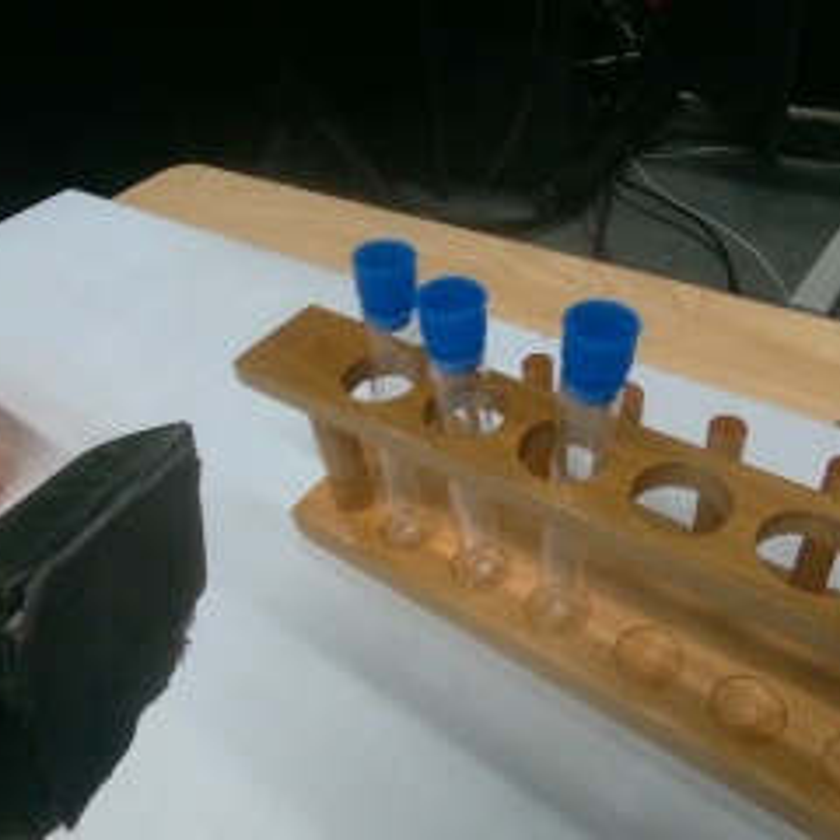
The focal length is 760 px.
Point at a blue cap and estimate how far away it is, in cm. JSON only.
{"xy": [603, 323], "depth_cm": 16.0}
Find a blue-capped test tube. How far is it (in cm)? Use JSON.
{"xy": [453, 295], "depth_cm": 17.3}
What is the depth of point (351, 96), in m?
1.529
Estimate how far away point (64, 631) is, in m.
0.062
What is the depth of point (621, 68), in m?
1.706
